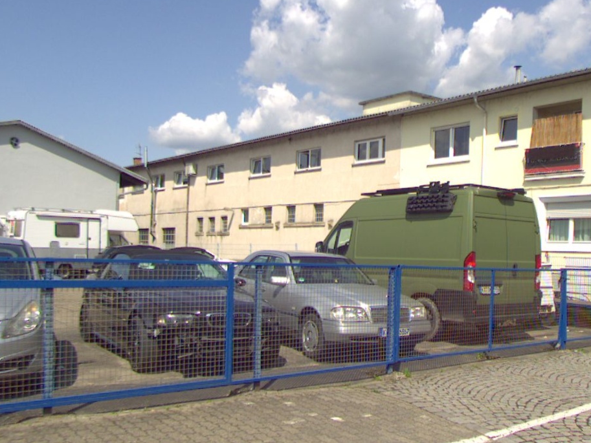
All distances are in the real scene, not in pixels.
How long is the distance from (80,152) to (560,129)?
2400cm

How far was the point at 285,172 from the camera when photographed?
33077 millimetres

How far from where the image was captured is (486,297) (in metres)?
9.98

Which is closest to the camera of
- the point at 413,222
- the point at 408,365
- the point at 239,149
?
the point at 408,365

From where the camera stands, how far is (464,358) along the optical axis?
28.7ft

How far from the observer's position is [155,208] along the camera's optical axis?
4468 cm

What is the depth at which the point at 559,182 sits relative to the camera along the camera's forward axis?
20942 millimetres

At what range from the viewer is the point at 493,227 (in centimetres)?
1034

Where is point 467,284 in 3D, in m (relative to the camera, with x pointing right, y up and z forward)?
(2.29, -0.81, 8.40)

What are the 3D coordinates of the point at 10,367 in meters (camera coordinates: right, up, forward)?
(-2.17, -1.08, 4.96)

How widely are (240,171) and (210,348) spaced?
2958 cm

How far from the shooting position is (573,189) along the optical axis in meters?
20.5

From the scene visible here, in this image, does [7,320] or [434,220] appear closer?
[7,320]

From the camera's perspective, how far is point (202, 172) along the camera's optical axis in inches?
1567

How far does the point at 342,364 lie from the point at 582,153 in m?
15.5

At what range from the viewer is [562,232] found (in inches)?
841

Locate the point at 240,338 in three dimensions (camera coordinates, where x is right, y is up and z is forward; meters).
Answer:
(-0.63, -1.30, 7.36)

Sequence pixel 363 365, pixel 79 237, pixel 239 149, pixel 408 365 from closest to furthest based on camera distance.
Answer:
pixel 363 365 < pixel 408 365 < pixel 79 237 < pixel 239 149

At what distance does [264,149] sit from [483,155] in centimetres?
1418

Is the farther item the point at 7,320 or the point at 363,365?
the point at 363,365

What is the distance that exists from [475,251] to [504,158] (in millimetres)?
13749

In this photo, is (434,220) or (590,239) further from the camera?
(590,239)

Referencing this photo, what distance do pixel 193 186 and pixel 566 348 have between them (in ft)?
107
